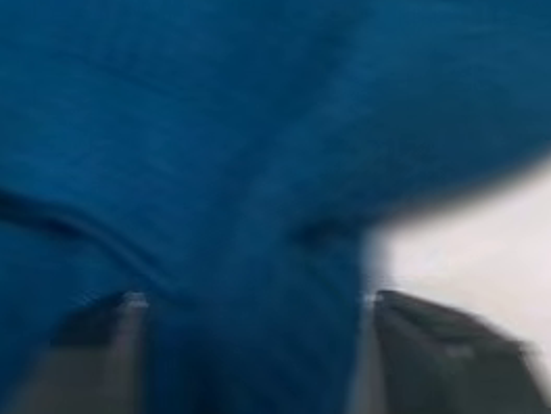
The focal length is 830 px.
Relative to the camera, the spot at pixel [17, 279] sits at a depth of 9 centimeters.
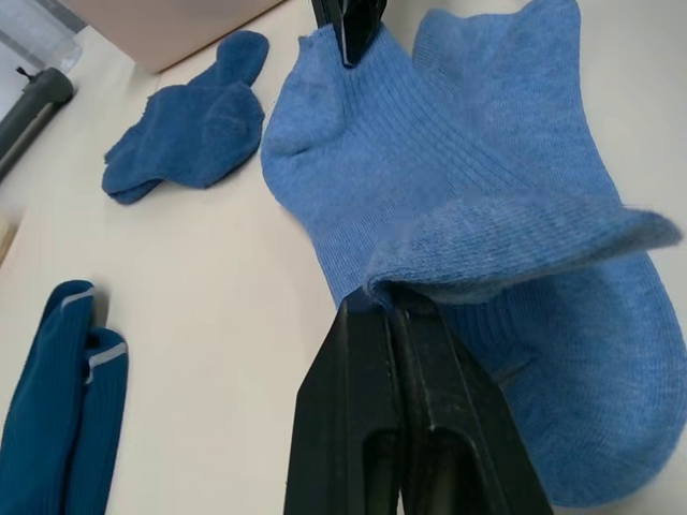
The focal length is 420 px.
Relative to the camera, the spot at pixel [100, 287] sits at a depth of 29 centimeters.
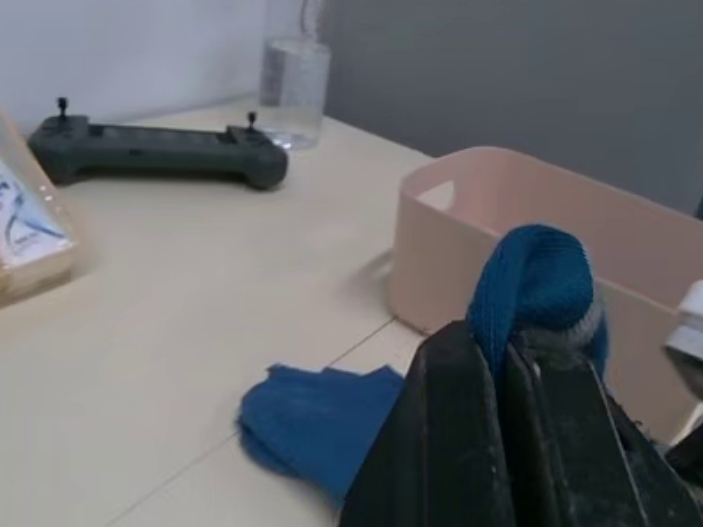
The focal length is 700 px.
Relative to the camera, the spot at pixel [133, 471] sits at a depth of 35 centimeters.
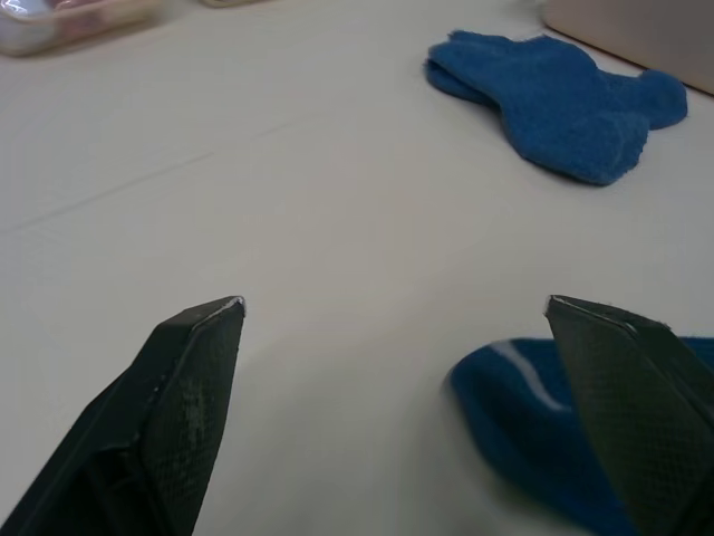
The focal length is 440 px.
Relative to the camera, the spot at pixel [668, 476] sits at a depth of 6 centimeters.
